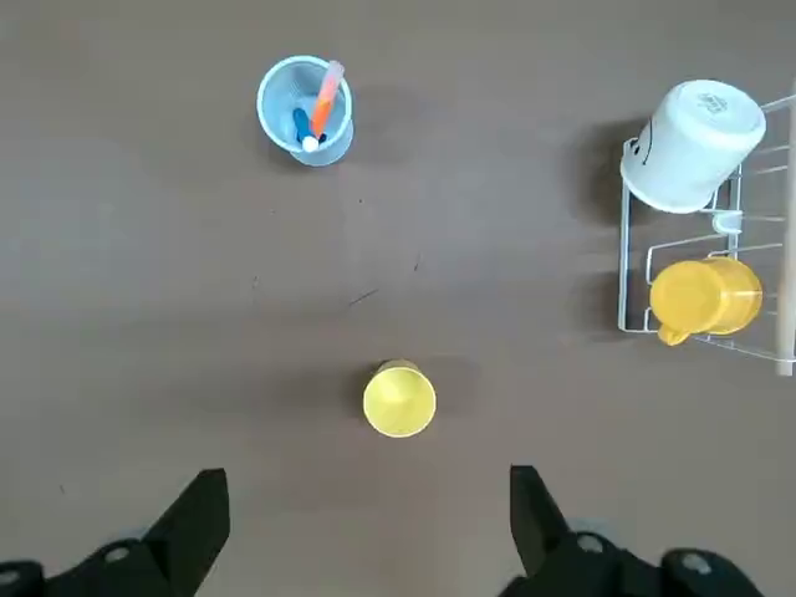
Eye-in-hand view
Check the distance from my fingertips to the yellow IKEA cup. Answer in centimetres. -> 38.2 cm.
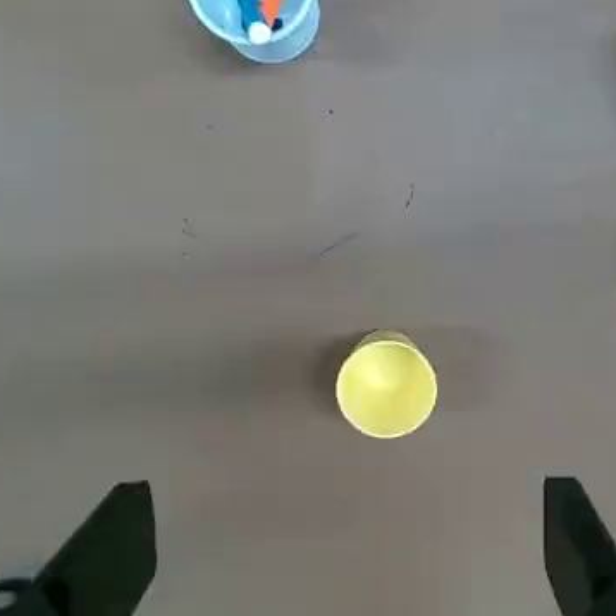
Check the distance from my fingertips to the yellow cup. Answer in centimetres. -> 38.2 cm.
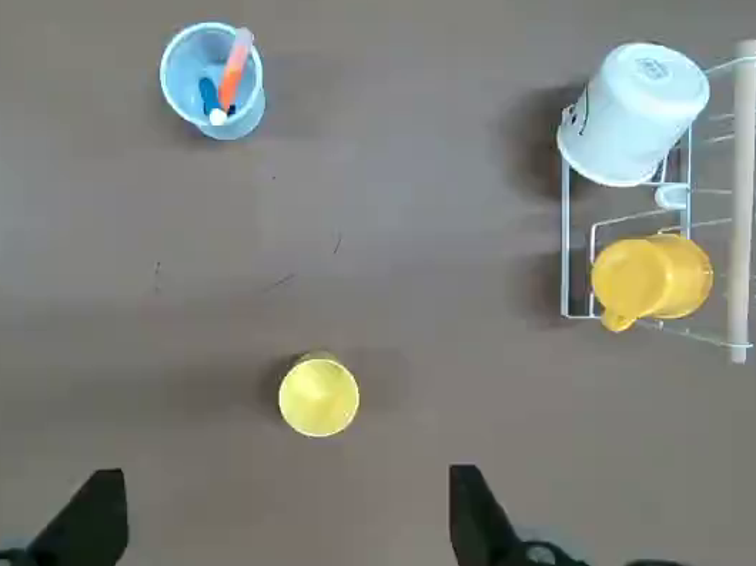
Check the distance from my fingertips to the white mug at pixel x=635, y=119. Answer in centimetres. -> 42.2 cm.
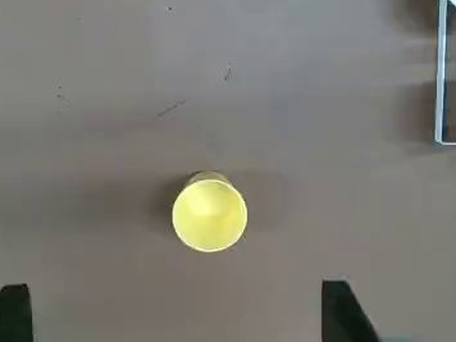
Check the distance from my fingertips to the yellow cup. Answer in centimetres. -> 38.2 cm.
